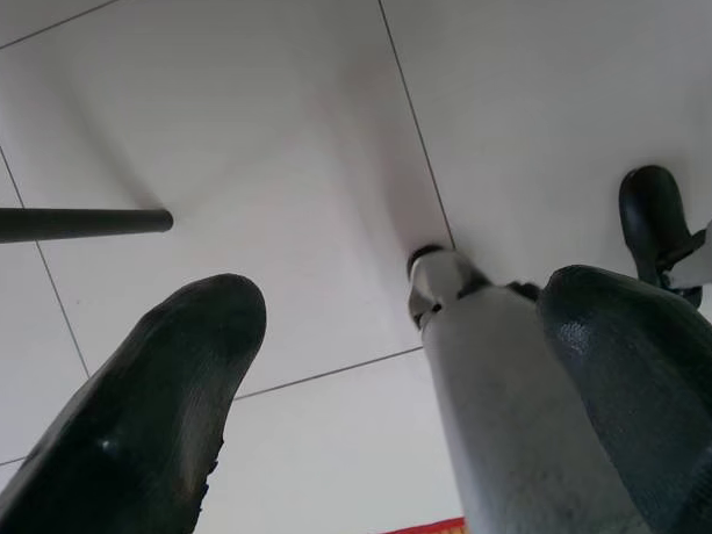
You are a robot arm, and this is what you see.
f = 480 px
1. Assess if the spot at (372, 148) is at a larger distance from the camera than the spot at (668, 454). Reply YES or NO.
YES
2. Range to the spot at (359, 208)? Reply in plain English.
61.3 cm or so.
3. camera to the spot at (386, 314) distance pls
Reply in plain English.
Looks like 63.1 cm.
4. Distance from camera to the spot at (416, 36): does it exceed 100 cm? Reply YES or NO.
NO
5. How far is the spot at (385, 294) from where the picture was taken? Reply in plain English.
Estimated at 62.7 cm.
